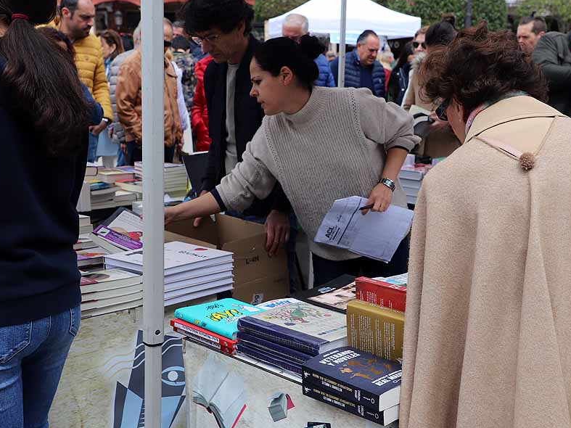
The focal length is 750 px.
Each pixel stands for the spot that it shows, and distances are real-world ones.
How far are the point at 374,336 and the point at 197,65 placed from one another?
4.44 meters

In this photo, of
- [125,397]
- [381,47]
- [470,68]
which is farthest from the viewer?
[381,47]

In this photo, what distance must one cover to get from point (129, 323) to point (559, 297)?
4.83 feet

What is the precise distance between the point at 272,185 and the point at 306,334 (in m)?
1.14

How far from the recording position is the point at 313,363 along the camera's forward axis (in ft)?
5.60

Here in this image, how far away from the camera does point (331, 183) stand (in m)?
2.79

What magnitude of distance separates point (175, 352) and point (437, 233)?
123 centimetres

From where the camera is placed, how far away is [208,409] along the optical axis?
6.72 feet

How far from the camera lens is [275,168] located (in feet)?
9.21

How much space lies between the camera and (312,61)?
277 cm

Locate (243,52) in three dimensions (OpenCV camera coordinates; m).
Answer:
(-0.18, -0.69, 3.24)

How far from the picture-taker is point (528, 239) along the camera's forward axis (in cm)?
140

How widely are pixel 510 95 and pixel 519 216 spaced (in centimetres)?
35

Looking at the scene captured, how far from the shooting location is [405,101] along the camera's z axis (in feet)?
20.4

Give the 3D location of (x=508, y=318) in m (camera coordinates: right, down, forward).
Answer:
(0.43, 0.20, 1.44)

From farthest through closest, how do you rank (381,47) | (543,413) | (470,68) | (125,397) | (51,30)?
(381,47)
(125,397)
(51,30)
(470,68)
(543,413)

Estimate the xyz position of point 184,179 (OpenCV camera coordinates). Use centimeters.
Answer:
(-54, -18, 404)

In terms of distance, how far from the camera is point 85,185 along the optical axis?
3.33 metres

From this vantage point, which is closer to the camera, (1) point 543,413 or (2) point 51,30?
(1) point 543,413

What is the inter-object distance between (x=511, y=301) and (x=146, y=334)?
890 millimetres

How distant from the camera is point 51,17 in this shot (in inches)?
69.1

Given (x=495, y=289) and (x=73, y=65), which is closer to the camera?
(x=495, y=289)

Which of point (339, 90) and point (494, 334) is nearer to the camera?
point (494, 334)
